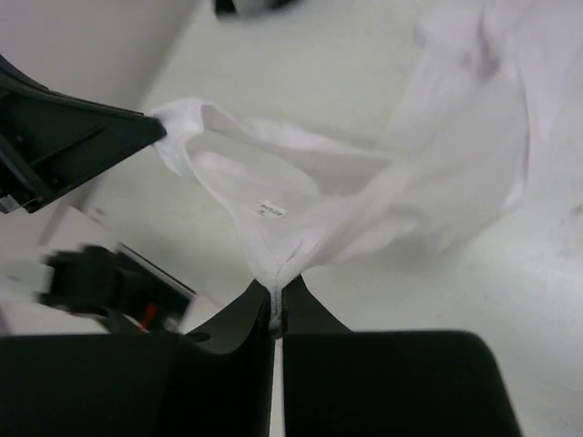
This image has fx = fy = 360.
What's the depth to pixel (184, 283)? Tell me briefly.
Roughly 505mm.

Which of pixel (557, 268) or pixel (156, 35) is the shorter distance from the camera? Tell me briefly.
Pixel (557, 268).

Which one's further back, pixel (278, 75) or pixel (52, 177)? Answer in a sentence.
Pixel (278, 75) is deeper.

Can you tell me whether pixel (237, 75) or pixel (12, 203) is closer to the camera? Answer in a sentence.
I'd say pixel (12, 203).

how far between pixel (12, 203) and pixel (184, 283)
Tell me briefly.
About 316mm apart.

